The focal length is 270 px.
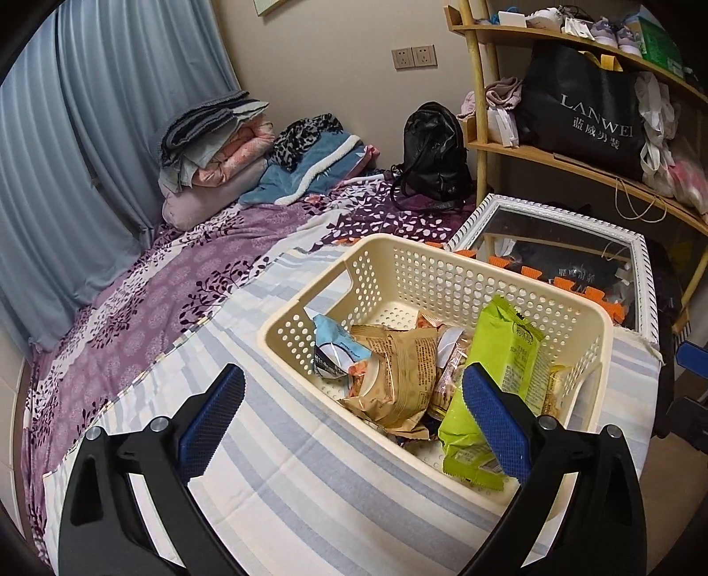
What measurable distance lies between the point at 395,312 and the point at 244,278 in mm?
489

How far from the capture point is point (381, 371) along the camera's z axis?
0.648ft

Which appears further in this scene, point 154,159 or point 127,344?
point 154,159

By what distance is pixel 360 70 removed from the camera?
83.8cm

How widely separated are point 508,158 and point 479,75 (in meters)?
0.399

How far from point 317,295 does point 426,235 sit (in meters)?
0.454

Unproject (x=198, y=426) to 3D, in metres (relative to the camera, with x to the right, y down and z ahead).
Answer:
(-0.048, 0.043, 0.067)

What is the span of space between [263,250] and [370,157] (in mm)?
649

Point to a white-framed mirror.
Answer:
(641,249)

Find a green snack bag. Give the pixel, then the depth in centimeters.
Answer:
(505, 350), 17.2 centimeters

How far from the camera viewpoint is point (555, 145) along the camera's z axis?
1.431 feet

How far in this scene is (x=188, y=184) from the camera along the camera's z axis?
95.7cm

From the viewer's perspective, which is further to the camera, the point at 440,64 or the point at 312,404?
the point at 440,64

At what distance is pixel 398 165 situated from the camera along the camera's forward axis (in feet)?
2.988

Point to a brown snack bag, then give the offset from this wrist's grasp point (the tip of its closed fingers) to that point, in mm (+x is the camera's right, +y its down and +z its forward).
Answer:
(398, 373), offset (35, 26, 61)

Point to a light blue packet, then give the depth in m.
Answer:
[337, 350], 0.261 m

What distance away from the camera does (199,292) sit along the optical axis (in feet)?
2.305

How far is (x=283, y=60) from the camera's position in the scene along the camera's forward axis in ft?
3.199

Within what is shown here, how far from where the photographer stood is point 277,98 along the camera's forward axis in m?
1.180

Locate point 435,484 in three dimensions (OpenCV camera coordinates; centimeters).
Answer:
(7.7, 17.7, 19.4)

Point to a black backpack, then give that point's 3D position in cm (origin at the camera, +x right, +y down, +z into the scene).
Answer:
(436, 154), at (24.5, -38.8, 68.7)

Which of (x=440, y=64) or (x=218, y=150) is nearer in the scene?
(x=440, y=64)

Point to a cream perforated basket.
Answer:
(442, 274)
